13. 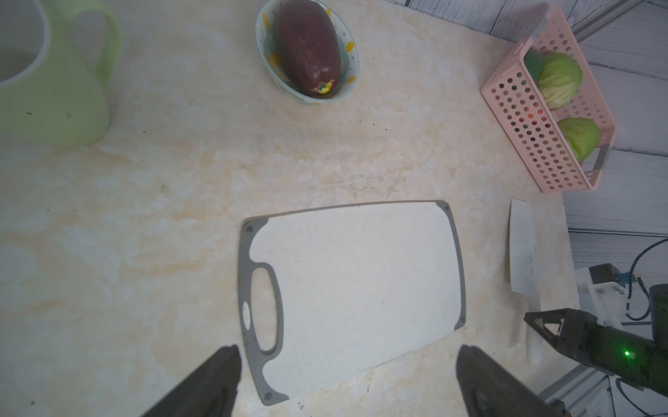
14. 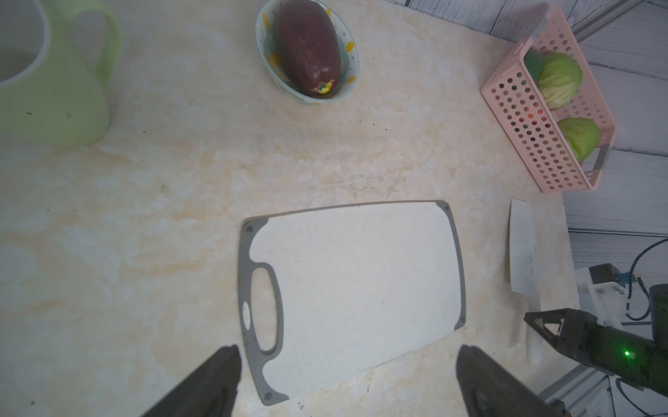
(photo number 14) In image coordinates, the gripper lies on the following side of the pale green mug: right.
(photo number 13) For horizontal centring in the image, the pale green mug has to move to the right.
